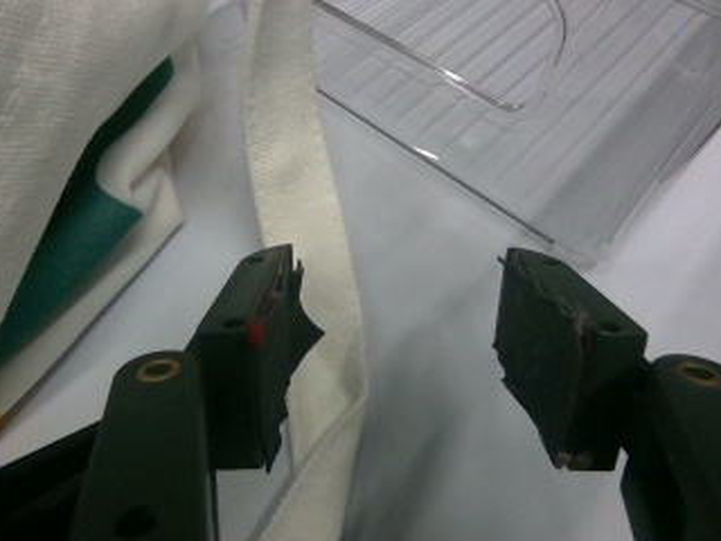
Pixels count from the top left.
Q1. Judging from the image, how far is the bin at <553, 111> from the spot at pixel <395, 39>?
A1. About 6.8cm

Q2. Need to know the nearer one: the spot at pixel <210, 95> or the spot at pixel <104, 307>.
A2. The spot at pixel <104, 307>

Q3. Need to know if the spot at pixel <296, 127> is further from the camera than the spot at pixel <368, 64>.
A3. No

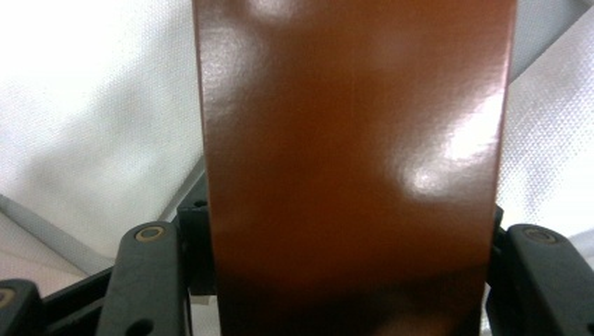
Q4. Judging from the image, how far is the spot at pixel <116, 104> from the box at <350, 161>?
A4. About 9.3cm

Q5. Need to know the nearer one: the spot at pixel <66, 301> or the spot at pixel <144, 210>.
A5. The spot at pixel <66, 301>

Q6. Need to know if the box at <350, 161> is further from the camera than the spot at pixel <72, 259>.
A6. No

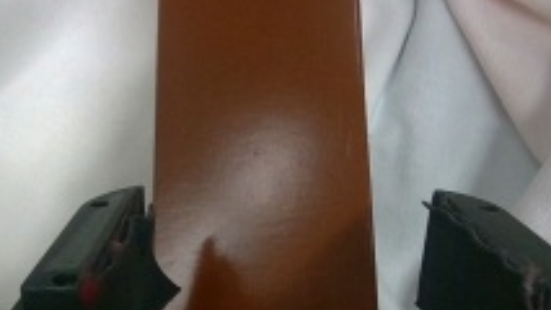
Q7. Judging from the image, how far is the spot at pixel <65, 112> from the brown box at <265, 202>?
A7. About 9.5cm

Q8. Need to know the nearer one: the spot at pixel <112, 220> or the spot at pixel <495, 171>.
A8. The spot at pixel <112, 220>

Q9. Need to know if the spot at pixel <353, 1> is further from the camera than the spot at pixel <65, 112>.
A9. No

